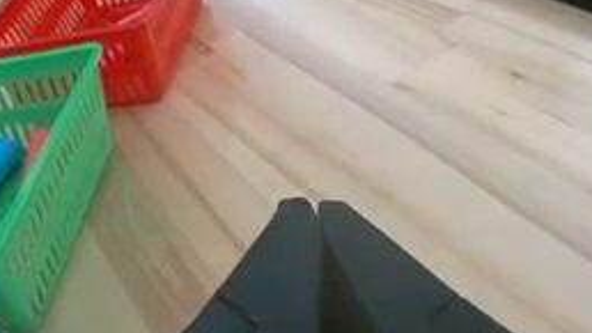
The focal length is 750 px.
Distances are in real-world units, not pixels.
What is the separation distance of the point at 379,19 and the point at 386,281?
0.377 meters

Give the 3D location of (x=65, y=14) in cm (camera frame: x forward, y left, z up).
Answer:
(50.1, 16.1, 10.6)

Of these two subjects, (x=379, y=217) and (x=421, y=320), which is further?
(x=379, y=217)

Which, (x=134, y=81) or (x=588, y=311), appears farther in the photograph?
(x=134, y=81)

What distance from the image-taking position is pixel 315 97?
1.287 ft

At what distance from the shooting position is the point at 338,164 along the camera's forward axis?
0.348 meters

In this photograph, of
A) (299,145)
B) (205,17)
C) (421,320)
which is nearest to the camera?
(421,320)

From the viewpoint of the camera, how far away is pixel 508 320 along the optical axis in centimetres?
26.7

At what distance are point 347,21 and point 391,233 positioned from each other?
17.9cm

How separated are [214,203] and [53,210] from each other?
73 millimetres

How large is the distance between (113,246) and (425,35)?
0.206 meters

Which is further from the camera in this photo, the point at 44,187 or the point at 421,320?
the point at 44,187

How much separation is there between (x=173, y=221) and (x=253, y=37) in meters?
0.158

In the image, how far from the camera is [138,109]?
16.58 inches

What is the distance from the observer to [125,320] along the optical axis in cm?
30.3

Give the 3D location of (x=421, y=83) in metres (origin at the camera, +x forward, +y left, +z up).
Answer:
(0.383, -0.063, 0.043)

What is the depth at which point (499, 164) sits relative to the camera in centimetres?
32.6

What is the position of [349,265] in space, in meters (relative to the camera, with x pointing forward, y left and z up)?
(0.084, -0.006, -0.011)

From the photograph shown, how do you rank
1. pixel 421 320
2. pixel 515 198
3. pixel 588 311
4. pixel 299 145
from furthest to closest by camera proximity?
pixel 299 145 → pixel 515 198 → pixel 588 311 → pixel 421 320

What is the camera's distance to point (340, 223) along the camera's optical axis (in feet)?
0.323

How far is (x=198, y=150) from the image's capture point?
37.9 cm

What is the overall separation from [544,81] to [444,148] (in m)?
0.066

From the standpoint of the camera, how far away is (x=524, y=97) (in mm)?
357
